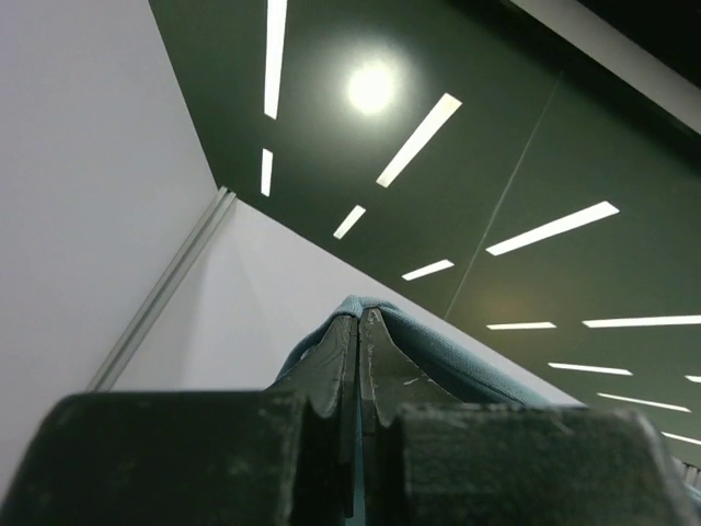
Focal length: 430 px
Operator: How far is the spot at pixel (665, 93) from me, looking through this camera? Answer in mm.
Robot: 1293 mm
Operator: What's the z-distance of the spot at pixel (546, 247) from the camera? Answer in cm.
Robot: 114.9 cm
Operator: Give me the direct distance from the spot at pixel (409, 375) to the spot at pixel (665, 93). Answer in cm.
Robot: 162.0 cm
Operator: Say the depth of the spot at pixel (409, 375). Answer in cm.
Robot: 8.7 cm
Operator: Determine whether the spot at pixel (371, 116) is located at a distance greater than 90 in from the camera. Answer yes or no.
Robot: no
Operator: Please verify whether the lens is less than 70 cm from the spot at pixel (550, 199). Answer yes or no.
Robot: no
